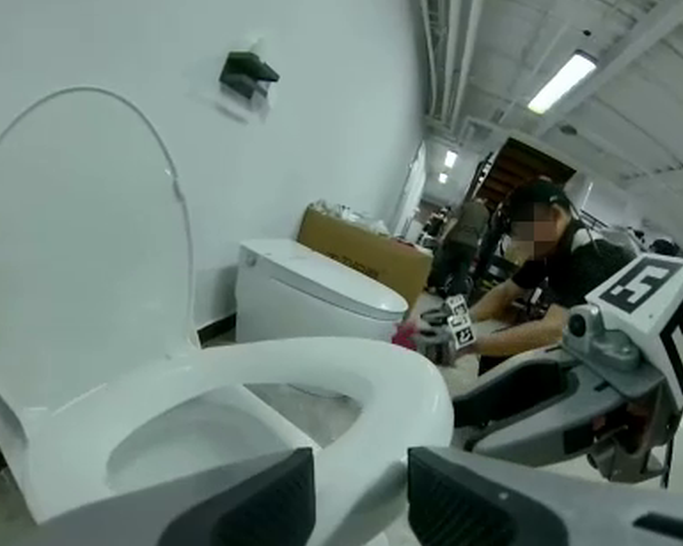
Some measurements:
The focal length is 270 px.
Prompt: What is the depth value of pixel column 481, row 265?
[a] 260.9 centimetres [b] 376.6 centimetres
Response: [b]

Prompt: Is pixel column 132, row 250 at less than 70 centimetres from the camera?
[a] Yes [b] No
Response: [a]

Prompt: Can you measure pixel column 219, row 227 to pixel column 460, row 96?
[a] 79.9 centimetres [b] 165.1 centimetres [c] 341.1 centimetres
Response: [c]

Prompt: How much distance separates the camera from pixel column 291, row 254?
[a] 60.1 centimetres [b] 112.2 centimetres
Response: [b]

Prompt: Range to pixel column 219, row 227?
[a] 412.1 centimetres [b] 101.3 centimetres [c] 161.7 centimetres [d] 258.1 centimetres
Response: [b]

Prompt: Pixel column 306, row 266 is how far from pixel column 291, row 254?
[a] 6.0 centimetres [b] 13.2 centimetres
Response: [b]

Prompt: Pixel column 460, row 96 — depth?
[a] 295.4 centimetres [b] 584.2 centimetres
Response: [a]

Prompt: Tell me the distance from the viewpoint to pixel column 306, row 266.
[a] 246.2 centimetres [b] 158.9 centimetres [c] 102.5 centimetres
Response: [c]

